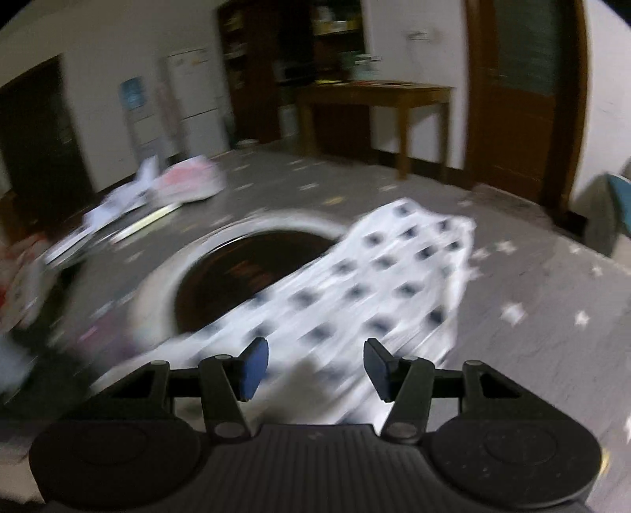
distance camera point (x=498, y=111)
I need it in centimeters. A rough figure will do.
159 cm
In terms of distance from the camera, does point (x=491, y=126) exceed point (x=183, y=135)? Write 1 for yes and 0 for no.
0
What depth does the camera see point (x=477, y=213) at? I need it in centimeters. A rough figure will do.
42 cm
